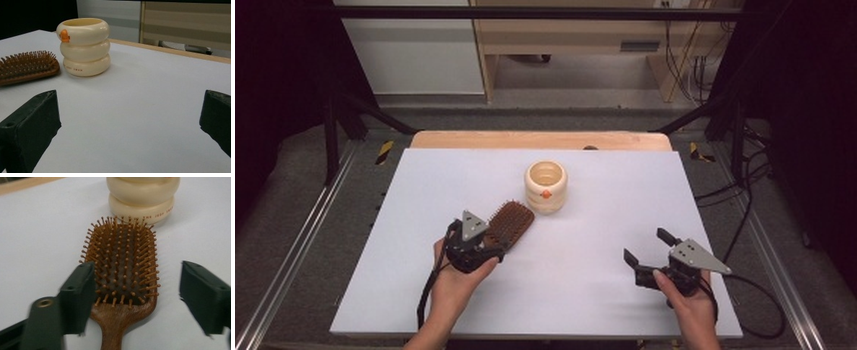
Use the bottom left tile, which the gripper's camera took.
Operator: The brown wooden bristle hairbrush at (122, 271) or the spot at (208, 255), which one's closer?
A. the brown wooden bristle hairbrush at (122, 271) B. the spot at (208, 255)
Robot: A
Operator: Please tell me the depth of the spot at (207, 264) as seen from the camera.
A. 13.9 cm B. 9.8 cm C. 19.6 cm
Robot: C
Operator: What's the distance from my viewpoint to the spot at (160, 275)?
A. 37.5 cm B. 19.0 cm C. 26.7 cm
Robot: B
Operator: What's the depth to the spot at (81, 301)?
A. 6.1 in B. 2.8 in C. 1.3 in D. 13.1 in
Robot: B
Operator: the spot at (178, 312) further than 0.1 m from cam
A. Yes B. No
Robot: A
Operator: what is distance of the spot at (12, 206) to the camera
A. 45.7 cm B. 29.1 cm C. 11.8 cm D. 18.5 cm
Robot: B
